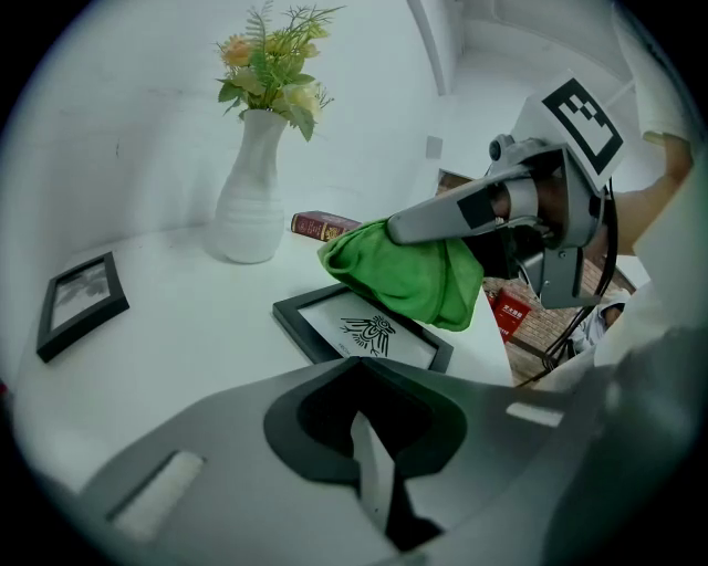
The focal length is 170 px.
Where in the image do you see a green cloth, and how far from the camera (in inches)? (404, 271), 5.1 in
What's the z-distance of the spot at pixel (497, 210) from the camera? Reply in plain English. About 3.1 in from the camera.
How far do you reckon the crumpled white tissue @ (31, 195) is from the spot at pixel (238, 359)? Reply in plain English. I can't see the crumpled white tissue here.
